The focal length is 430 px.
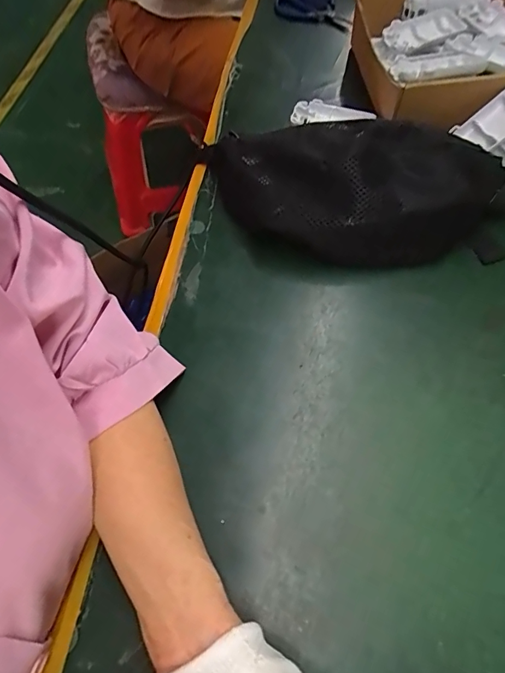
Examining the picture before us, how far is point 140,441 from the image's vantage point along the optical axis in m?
0.30

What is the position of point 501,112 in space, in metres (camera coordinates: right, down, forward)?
(0.259, -0.233, 0.448)

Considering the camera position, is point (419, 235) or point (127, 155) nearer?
point (419, 235)

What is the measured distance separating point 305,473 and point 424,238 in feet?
0.81

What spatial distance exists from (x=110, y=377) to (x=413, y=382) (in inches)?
9.54

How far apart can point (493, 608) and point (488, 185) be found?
1.170 ft

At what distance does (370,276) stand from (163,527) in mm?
276

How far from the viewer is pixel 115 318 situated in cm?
31.7

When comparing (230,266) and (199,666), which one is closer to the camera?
(199,666)

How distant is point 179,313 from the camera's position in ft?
1.32

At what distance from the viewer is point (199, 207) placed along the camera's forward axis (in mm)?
462

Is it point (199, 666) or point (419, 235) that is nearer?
point (199, 666)

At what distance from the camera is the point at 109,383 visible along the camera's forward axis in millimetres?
298

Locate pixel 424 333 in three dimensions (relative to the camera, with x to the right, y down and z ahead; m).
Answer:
(0.152, -0.003, 0.379)

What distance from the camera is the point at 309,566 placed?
1.000ft

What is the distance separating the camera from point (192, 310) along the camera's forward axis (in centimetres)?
40.6

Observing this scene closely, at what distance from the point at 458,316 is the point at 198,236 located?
0.26 m

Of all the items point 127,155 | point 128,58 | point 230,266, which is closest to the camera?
point 230,266

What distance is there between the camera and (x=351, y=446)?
1.121 feet

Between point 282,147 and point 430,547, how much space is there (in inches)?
14.27

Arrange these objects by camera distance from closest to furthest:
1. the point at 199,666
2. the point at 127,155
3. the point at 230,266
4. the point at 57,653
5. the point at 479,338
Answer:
the point at 199,666 → the point at 57,653 → the point at 479,338 → the point at 230,266 → the point at 127,155

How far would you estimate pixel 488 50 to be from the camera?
48.0 cm

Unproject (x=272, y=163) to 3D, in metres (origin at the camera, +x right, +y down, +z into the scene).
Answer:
(0.020, -0.169, 0.420)
